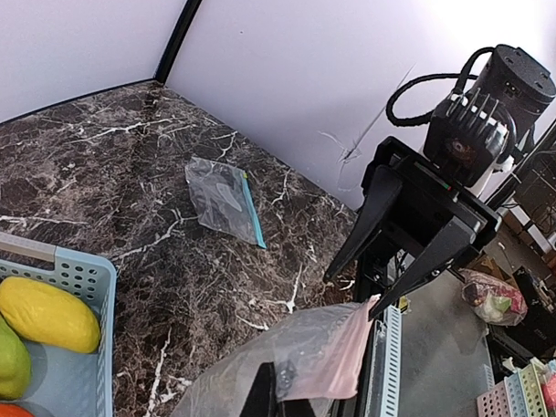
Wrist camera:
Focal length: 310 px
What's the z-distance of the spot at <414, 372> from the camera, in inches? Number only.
19

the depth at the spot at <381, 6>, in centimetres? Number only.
63

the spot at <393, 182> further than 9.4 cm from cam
yes

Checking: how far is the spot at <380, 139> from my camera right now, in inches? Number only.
31

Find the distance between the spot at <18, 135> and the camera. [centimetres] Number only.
40

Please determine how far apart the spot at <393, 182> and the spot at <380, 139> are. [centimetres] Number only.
65

